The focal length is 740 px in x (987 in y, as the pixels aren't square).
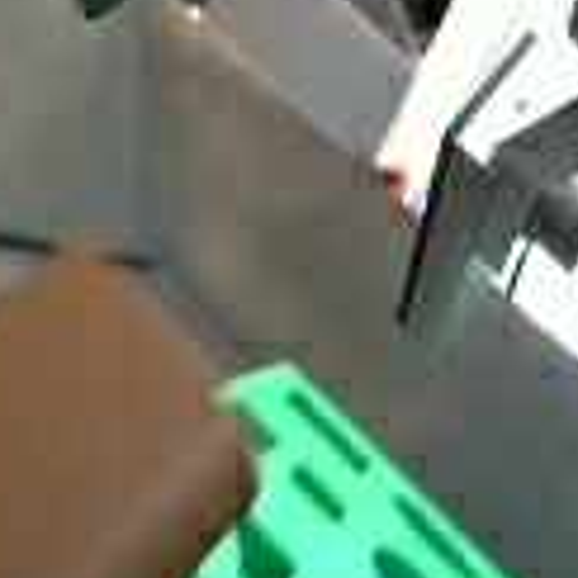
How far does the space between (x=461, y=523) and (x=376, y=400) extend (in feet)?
0.280

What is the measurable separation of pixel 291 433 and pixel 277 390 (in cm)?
3.6

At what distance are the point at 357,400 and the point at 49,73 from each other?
285mm

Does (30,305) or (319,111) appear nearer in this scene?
(30,305)

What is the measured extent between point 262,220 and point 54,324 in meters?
0.441

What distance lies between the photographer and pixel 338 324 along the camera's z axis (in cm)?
56.5

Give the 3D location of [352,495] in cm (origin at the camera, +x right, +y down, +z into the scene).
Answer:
(3.1, 7.6, 37.0)

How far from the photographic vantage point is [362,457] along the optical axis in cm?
42.6

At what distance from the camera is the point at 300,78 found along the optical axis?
50.04 inches

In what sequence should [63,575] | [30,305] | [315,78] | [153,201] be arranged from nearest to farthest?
[63,575]
[30,305]
[153,201]
[315,78]

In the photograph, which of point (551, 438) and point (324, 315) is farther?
point (324, 315)

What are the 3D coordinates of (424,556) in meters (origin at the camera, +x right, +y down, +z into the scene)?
(0.065, 0.098, 0.371)

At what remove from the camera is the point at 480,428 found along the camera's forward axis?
528 millimetres

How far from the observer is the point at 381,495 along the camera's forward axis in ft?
1.301

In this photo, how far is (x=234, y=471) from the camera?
0.496 feet

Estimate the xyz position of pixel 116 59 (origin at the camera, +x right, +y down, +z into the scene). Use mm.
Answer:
(-142, -142, 592)

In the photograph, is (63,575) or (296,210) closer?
(63,575)

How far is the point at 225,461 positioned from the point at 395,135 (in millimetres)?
499

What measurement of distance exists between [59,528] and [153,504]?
1.8cm

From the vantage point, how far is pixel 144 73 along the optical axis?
2.068 ft

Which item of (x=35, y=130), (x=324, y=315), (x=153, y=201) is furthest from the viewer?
(x=153, y=201)

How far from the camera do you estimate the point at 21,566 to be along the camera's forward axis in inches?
4.98

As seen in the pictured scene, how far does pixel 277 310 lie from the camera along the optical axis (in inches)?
22.75
